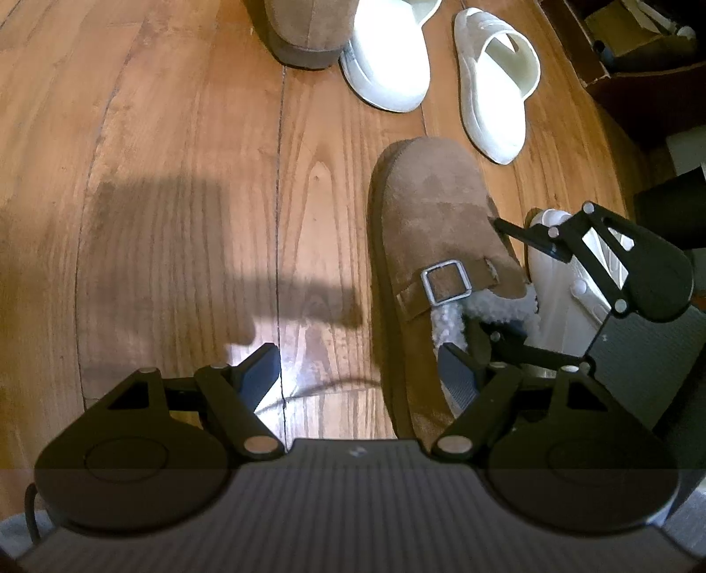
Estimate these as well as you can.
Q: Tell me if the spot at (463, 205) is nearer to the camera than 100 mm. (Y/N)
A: N.
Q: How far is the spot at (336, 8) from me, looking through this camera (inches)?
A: Around 7.0 in.
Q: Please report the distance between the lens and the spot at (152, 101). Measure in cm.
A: Around 17.3 cm.
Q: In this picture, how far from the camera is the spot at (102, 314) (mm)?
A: Around 151 mm.
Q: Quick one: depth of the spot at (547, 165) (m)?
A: Around 0.388 m.
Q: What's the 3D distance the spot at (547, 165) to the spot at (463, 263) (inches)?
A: Around 12.4 in.
